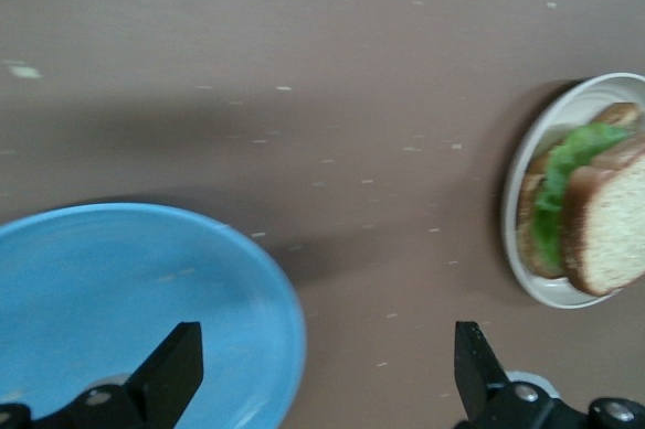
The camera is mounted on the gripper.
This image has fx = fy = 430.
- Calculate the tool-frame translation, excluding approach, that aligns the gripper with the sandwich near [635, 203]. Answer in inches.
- It's 7.8 in to the right and 1.1 in up in the gripper's frame.
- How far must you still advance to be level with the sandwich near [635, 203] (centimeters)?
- Still 12.4 cm.
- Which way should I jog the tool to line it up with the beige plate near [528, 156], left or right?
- Should be right.
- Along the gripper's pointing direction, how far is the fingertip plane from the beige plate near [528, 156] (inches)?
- 6.1 in in the pointing direction.
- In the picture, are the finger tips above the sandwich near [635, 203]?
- No.
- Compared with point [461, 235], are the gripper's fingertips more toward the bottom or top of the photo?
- The gripper's fingertips are nearer the bottom of the photo than point [461, 235].
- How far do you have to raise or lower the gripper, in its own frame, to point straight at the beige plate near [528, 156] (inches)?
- Move the gripper 2.3 in up.
